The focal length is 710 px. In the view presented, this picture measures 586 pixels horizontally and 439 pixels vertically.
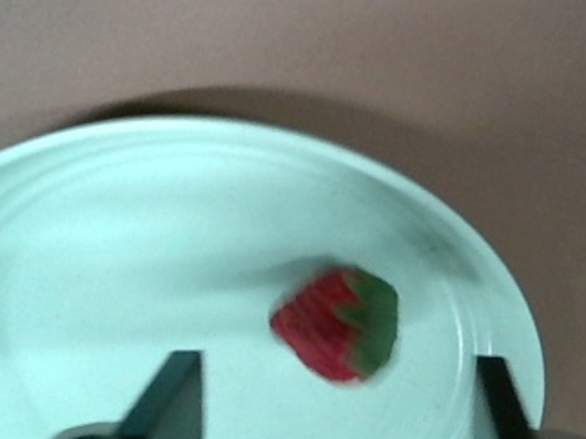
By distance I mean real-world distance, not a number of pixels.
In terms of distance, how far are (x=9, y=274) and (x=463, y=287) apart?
130mm

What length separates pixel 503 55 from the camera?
0.586ft

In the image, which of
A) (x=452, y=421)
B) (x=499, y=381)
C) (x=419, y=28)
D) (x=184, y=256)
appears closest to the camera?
(x=499, y=381)

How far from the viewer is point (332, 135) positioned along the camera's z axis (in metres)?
0.193

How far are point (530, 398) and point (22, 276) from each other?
15.2 centimetres

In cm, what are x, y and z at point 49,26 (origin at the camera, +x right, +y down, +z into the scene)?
(-6.0, -4.9, 18.0)

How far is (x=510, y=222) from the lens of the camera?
0.676 feet

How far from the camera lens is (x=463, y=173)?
0.649 ft

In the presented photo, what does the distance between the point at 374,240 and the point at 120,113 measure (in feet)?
0.255

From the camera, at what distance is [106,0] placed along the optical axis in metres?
0.176

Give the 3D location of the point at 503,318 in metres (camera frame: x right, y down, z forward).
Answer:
(0.062, 0.029, 0.203)

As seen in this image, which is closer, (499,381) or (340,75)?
(499,381)

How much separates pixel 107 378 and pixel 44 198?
0.067 meters

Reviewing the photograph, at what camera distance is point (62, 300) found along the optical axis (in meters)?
0.220

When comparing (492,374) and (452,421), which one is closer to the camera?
(492,374)

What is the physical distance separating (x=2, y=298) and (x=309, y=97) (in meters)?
0.109

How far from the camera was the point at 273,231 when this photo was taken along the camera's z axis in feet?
0.668

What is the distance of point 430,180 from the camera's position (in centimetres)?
20.0

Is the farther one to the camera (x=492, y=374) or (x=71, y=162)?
(x=71, y=162)

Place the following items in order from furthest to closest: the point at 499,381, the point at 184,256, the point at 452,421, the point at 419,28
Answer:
the point at 452,421
the point at 184,256
the point at 419,28
the point at 499,381

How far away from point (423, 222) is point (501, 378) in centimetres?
5.5

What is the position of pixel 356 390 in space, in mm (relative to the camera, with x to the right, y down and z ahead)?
(21, 55, 234)

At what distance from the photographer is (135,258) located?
0.211 metres
